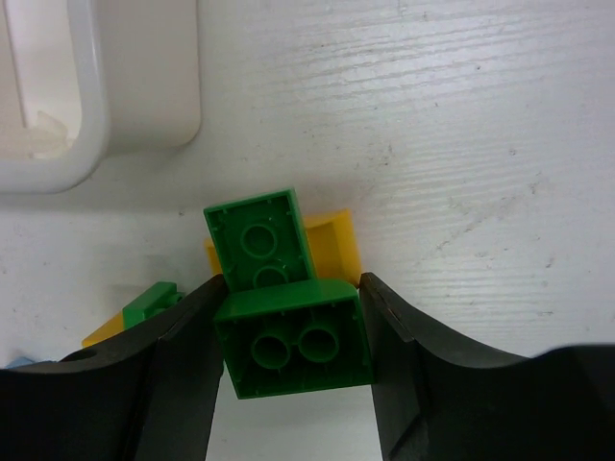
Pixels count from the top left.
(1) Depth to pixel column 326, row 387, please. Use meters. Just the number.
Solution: 0.118
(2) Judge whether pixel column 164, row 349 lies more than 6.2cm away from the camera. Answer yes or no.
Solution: yes
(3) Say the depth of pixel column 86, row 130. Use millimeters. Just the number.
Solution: 72
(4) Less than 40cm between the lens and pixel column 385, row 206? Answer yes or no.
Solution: yes
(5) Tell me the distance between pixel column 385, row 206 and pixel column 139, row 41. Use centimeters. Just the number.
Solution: 11.2
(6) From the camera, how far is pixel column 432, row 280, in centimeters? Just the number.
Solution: 17.3
